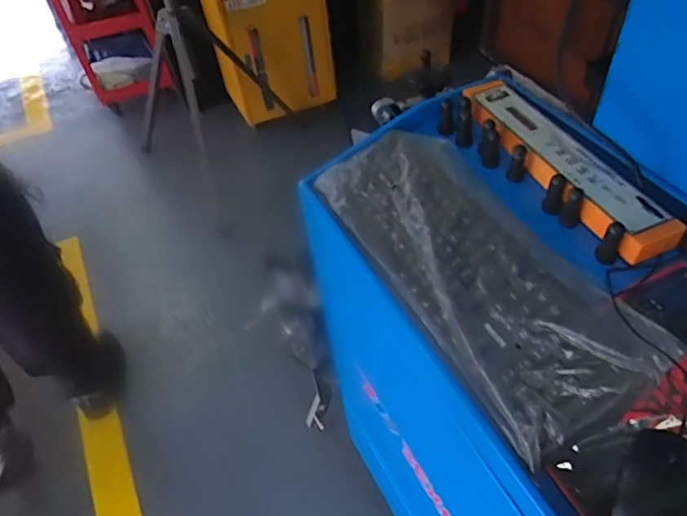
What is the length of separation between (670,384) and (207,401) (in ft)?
4.216

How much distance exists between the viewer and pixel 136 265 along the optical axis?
2025 mm

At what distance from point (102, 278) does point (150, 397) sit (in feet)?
2.138

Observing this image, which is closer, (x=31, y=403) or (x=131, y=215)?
(x=31, y=403)

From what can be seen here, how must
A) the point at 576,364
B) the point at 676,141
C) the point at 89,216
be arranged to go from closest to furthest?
the point at 576,364 → the point at 676,141 → the point at 89,216

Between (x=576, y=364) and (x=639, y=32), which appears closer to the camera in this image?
(x=576, y=364)

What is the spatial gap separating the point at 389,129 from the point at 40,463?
4.234 feet

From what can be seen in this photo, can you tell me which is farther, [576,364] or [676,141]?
[676,141]

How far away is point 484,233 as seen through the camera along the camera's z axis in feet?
1.856

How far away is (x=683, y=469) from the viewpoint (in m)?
0.401

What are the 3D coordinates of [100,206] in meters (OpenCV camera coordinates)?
(-0.985, -0.208, 2.183)

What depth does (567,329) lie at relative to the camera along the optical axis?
472mm

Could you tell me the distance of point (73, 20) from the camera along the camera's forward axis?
2276mm

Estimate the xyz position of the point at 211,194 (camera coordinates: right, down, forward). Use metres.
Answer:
(-0.553, -0.268, 2.230)

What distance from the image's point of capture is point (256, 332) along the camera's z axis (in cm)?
154.4

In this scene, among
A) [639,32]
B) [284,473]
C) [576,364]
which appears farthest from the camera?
[284,473]

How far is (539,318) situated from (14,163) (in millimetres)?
2432

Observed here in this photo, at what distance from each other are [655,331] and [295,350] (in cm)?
93.9

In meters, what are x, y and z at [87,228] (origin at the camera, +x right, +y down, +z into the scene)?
(-1.015, -0.119, 2.137)

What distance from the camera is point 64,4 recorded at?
7.298ft

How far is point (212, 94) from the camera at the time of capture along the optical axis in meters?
2.344

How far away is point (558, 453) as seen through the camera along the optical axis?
0.432 metres

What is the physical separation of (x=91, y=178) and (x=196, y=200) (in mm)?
460
